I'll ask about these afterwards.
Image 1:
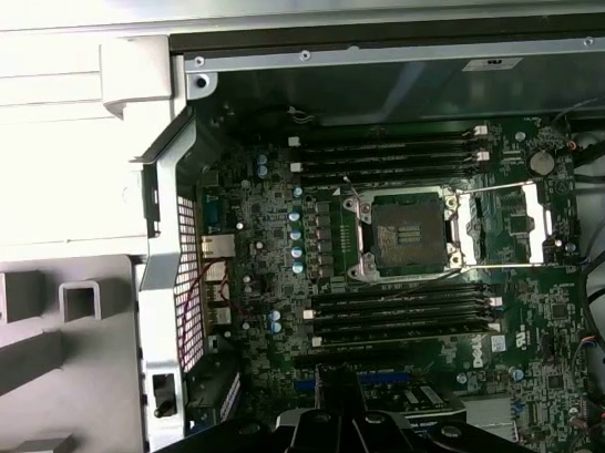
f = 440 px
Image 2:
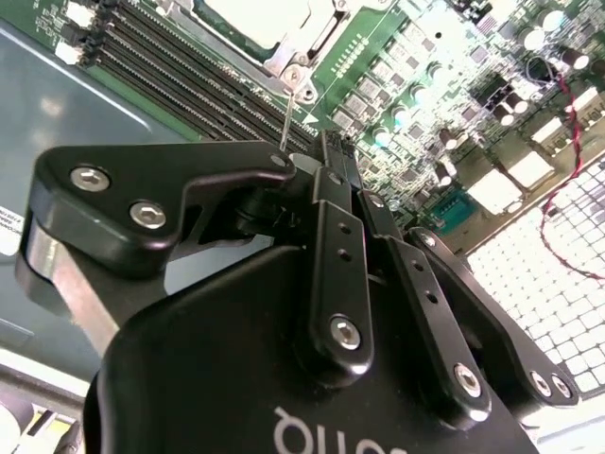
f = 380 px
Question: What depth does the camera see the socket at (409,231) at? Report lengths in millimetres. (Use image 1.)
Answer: ~353 millimeters.

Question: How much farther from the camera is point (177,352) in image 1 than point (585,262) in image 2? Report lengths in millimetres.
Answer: 53 millimeters.

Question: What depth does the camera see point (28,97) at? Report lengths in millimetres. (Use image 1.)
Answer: ~378 millimeters.

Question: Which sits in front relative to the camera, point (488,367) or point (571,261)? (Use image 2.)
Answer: Point (488,367).

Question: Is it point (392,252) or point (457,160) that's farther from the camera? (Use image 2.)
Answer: Point (457,160).

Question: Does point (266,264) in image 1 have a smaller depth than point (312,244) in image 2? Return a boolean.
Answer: False

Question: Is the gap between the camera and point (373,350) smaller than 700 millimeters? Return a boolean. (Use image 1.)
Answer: True

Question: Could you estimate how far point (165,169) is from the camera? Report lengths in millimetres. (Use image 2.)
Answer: ~89 millimeters.

